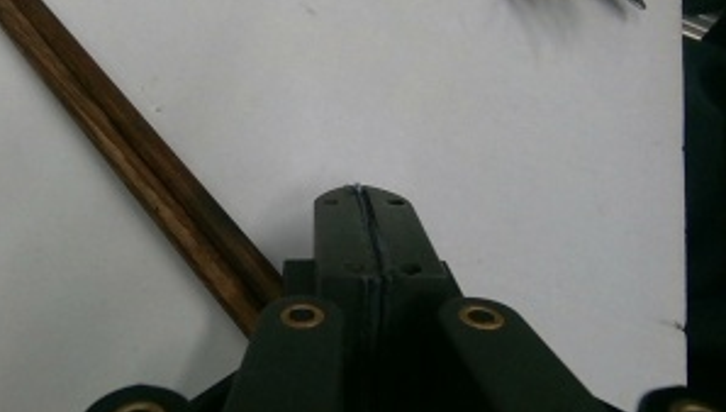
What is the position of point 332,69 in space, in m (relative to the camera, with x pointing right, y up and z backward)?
(-0.008, 0.034, -0.131)

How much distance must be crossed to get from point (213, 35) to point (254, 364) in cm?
9.3

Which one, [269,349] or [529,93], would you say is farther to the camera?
[529,93]

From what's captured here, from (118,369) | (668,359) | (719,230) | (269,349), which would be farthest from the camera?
(719,230)

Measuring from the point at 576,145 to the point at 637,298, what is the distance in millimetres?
40

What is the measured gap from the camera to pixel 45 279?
0.10 metres

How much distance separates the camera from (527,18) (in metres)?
0.16

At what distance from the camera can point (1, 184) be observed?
0.10 m

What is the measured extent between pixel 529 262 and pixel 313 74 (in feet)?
0.22

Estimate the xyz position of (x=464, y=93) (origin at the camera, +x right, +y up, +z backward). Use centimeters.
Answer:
(2.6, 2.9, -13.9)

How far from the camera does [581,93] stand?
0.15m

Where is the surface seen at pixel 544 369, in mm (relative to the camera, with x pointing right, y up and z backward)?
(20, -18, -61)

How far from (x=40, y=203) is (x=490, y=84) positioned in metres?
0.11

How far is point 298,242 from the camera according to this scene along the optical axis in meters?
0.11

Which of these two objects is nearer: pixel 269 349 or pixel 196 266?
pixel 269 349

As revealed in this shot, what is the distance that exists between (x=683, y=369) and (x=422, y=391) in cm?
8.0

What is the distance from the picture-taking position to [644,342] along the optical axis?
0.410 ft

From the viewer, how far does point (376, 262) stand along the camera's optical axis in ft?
0.26

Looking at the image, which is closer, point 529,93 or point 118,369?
point 118,369

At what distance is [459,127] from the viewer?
135 mm

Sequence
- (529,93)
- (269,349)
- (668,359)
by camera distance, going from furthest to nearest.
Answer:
(529,93) → (668,359) → (269,349)

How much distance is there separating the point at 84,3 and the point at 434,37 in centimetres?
9.0

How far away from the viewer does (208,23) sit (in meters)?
0.13
